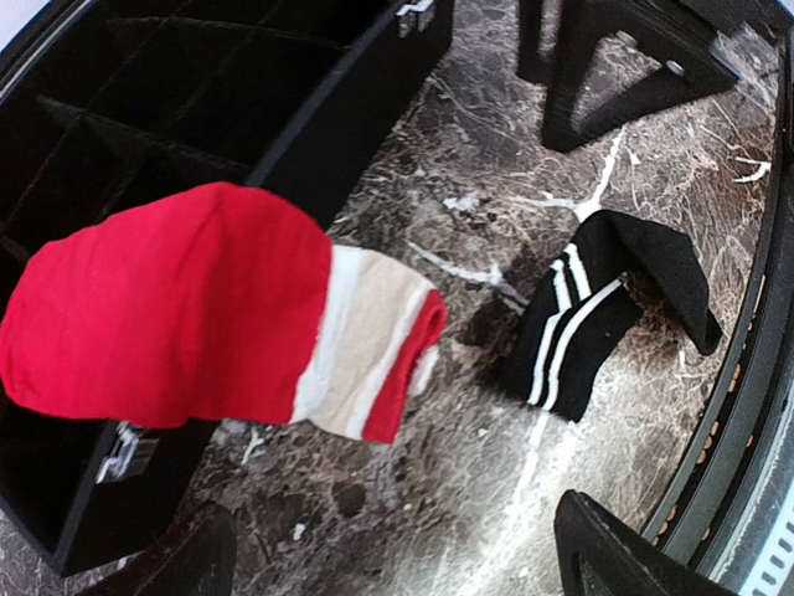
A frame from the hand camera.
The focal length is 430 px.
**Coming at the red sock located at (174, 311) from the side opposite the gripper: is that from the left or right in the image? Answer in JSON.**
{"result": "left"}

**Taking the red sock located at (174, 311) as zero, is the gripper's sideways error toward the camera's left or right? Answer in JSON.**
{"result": "right"}

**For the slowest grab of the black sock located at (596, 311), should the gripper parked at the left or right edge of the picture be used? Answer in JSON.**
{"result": "left"}

